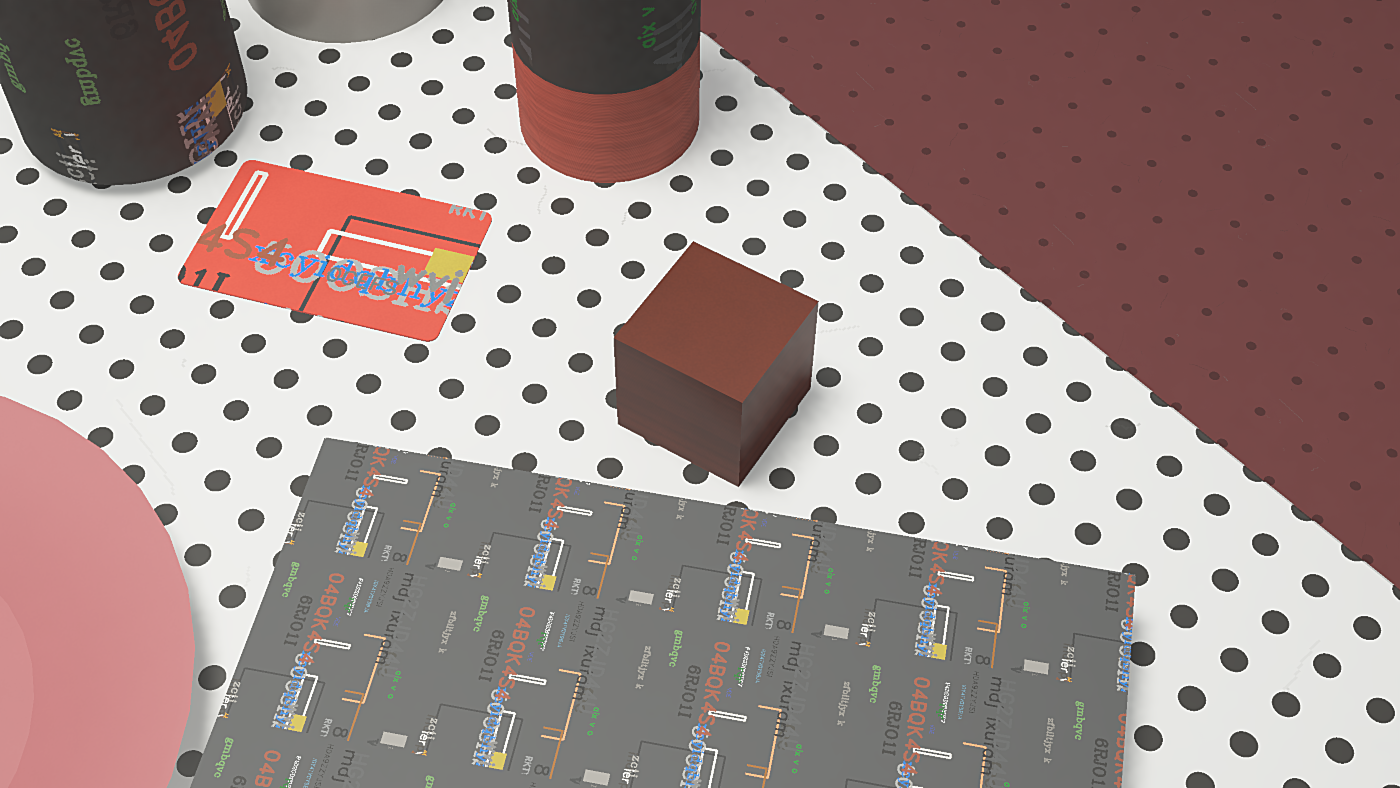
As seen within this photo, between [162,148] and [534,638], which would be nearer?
[534,638]

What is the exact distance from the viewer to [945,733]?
46.4 cm

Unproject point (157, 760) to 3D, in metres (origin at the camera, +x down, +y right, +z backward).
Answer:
(0.091, -0.135, -0.464)

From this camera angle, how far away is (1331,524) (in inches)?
63.09

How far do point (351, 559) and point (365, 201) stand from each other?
148 mm

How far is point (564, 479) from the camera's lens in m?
0.508

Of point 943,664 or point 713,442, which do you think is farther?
point 713,442

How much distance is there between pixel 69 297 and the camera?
57.3cm

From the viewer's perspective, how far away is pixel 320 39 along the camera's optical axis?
639mm

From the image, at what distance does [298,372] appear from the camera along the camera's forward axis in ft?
1.826

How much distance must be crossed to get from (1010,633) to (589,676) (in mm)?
109

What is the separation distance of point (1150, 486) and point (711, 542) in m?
0.133

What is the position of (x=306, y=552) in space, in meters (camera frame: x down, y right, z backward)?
(0.042, -0.104, -0.494)

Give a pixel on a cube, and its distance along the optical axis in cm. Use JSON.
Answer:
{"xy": [715, 362], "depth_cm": 50.8}

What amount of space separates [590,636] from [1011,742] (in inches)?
4.32

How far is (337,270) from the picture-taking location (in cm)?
57.9

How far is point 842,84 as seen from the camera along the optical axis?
1.912 m

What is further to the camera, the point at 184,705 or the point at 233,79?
the point at 233,79
